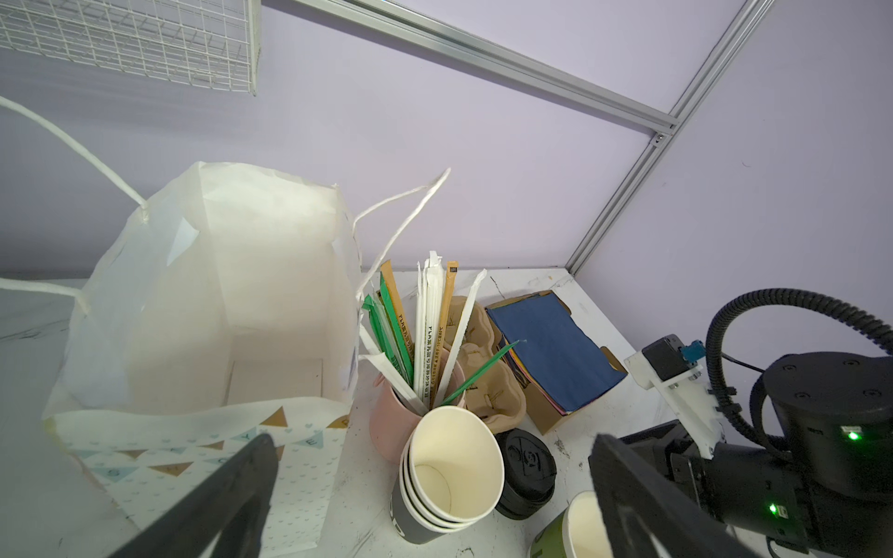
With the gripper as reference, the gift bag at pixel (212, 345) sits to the left.
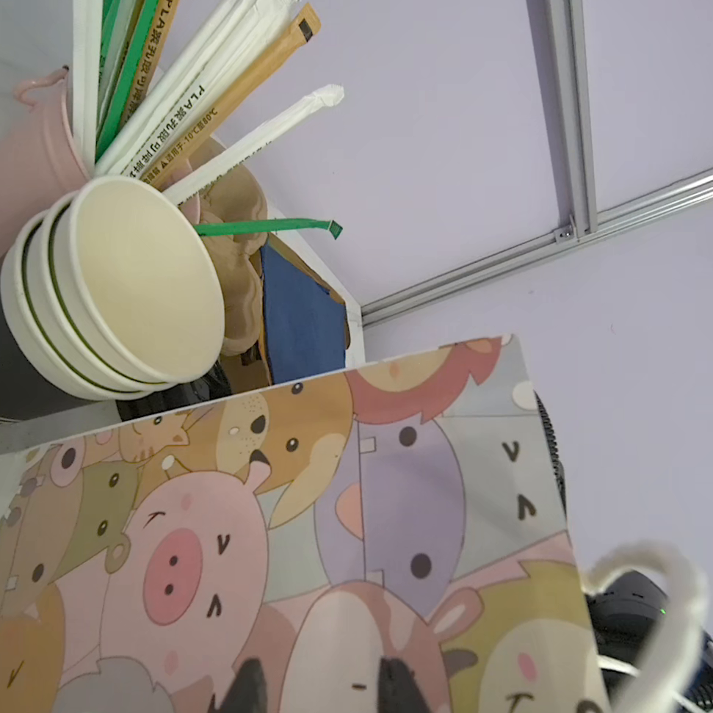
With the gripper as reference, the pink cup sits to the left.
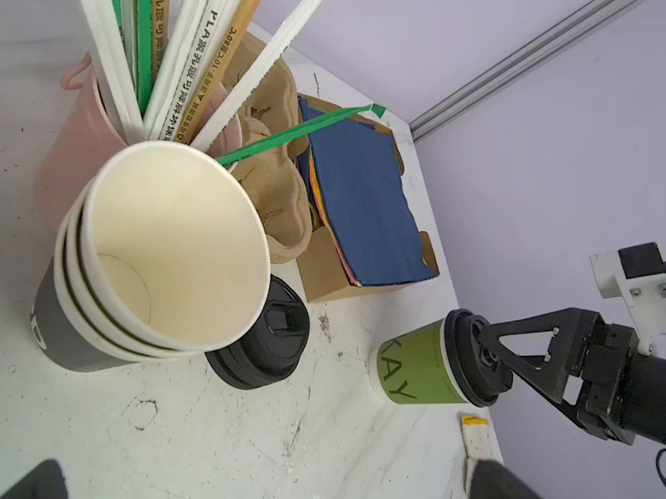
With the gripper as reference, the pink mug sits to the left.
